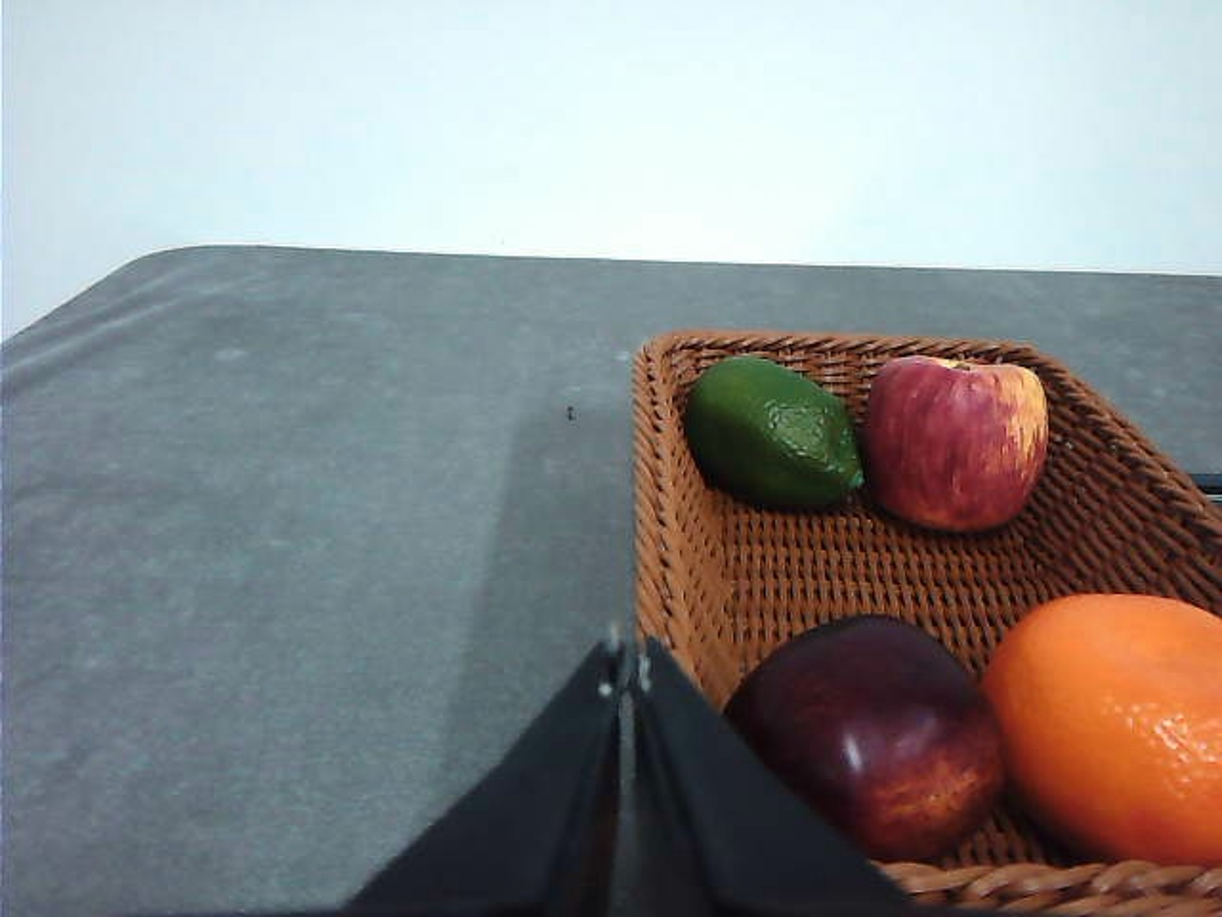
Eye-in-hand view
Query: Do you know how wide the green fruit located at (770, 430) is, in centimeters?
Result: I'd estimate 8.3 centimeters.
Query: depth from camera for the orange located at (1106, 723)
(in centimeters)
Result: Looks like 20.8 centimeters.
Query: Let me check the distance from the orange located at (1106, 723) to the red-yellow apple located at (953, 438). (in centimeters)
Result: 14.2 centimeters or so.
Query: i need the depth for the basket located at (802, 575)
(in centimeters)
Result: 34.0 centimeters.
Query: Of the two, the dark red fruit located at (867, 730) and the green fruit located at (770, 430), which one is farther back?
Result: The green fruit, I'd say.
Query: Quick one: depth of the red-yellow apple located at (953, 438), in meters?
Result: Estimated at 0.331 meters.
